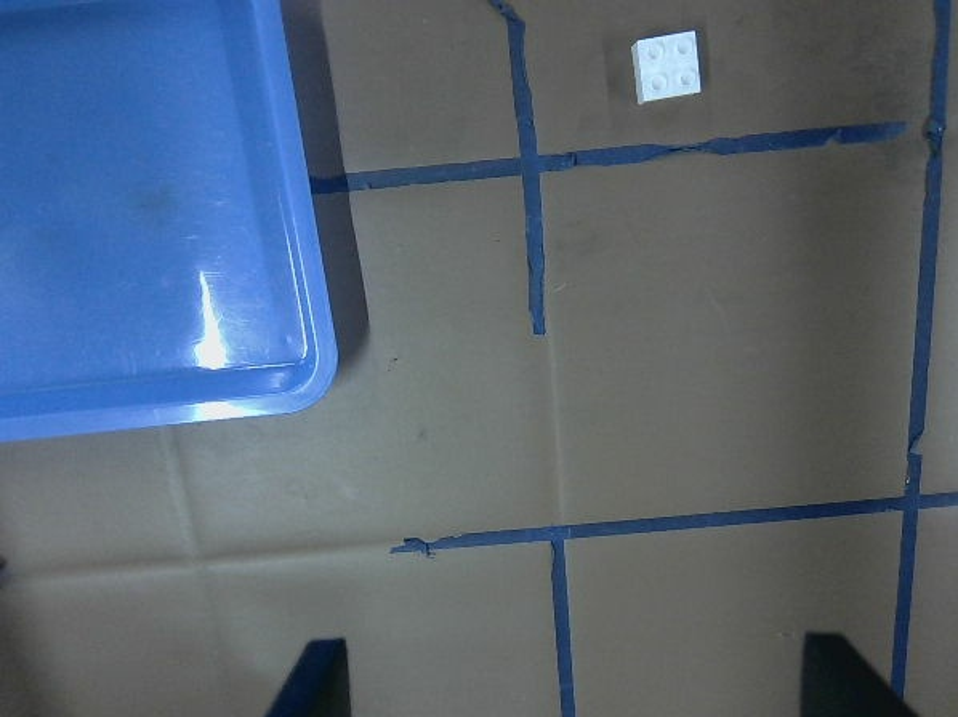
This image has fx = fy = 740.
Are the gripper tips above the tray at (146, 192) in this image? No.
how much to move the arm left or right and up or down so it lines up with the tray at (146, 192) Shift 23.2 cm to the left and 14.5 cm up.
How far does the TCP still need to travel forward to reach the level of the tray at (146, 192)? 29.4 cm or so.
